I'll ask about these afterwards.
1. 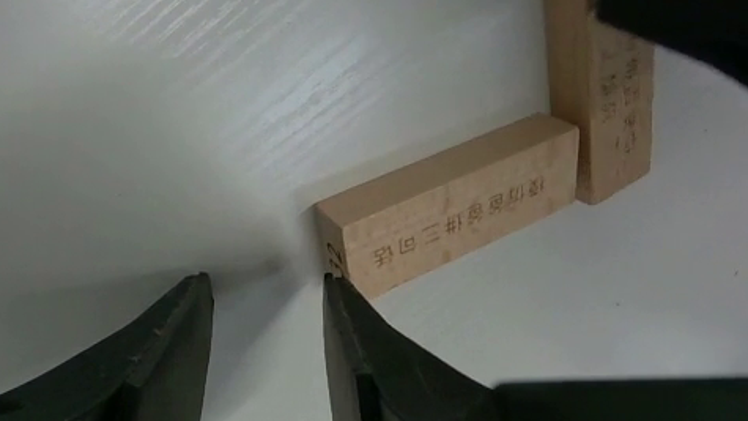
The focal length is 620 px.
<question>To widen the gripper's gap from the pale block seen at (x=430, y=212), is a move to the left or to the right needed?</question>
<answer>Left</answer>
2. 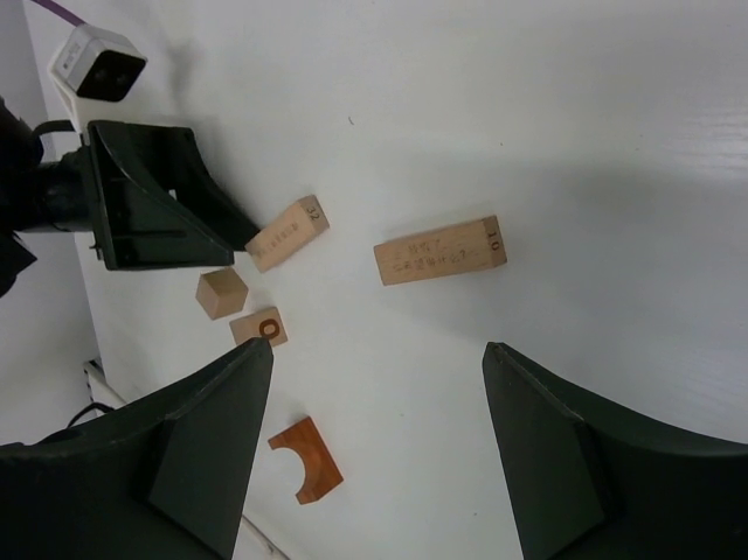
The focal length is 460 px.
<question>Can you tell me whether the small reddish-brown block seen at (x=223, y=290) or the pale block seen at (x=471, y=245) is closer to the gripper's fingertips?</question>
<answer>The pale block</answer>
